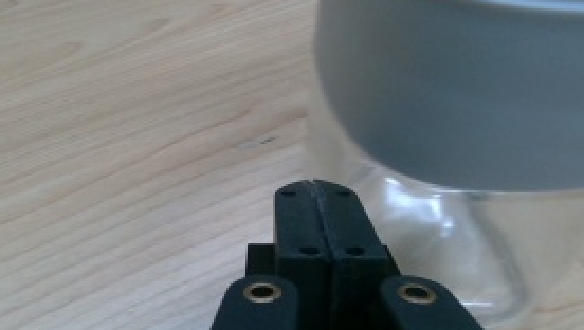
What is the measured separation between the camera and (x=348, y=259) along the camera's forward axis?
81 mm

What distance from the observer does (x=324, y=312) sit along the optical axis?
0.083 m

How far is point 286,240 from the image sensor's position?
8.8 cm

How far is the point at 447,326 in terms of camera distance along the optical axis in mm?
65

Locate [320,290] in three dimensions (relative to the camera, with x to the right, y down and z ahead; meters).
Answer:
(0.005, 0.023, 0.083)

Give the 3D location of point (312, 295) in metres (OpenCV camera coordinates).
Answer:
(0.004, 0.024, 0.082)

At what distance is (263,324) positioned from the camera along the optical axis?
0.065m

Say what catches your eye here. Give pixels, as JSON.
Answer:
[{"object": "jar", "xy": [504, 100]}]

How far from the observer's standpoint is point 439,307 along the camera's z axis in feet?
0.228

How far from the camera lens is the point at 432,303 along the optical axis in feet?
0.232

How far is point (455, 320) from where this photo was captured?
66 mm
